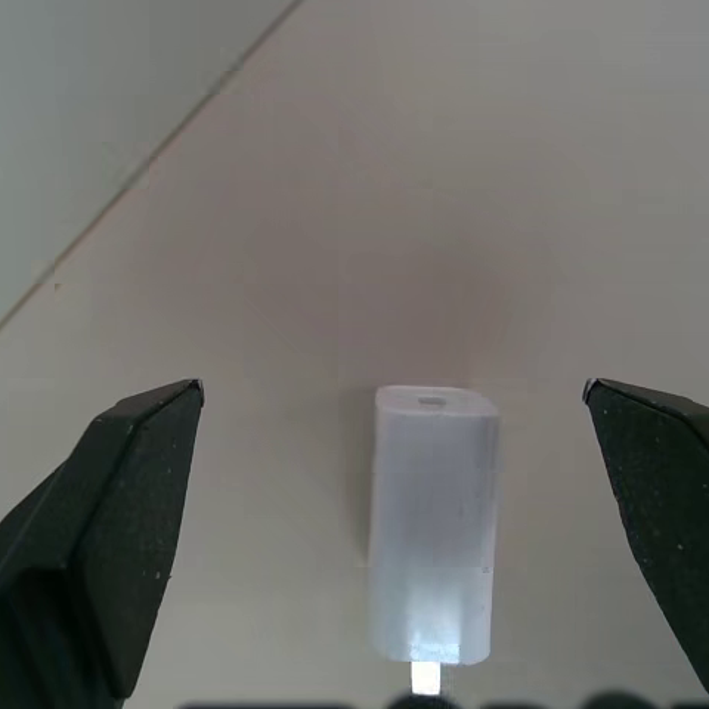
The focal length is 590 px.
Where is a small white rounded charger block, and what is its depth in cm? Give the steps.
Location: (432, 553)
Opposite edges: (427, 661), (439, 387)
Apparent size = √((439 − 427)² + (661 − 387)²) = 274 px
Real size ≈ 5.5 cm
Depth = focal length × real size / apparent size = 590 × 5.5 / 274 = 11.8 cm
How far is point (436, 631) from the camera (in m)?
0.112
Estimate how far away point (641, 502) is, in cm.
8.6
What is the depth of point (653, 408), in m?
0.084
